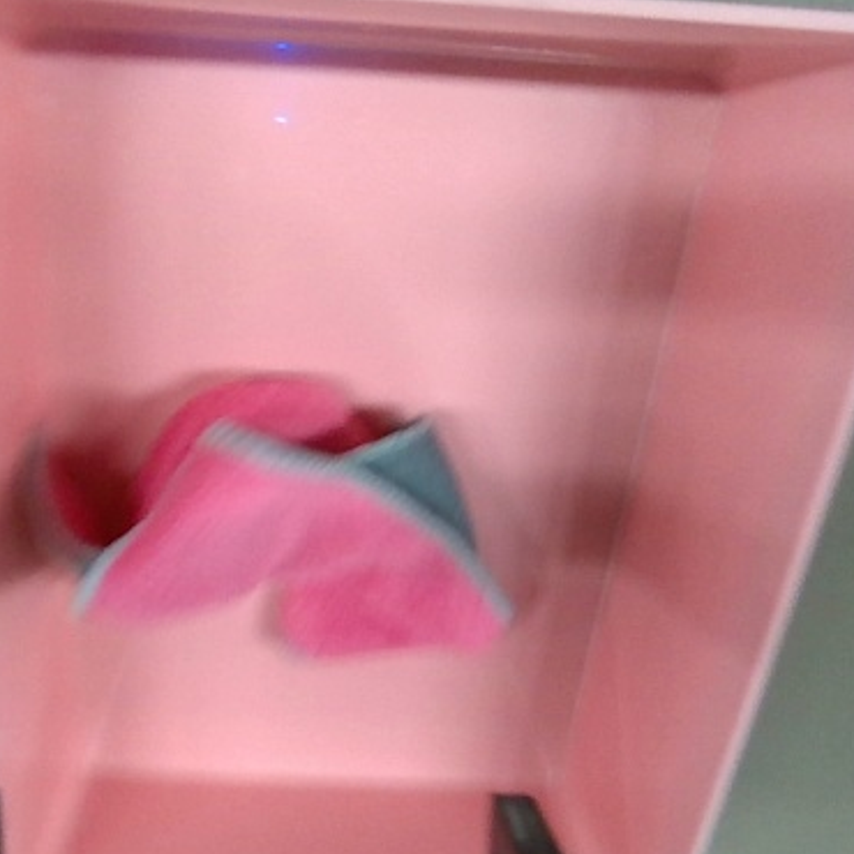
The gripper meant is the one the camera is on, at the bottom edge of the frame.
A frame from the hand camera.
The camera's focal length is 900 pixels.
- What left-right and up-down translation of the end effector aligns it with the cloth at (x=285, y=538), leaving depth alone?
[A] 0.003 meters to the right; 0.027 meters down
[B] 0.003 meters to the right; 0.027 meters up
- [B] 0.003 meters to the right; 0.027 meters up
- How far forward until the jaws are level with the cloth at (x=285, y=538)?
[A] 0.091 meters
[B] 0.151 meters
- [B] 0.151 meters
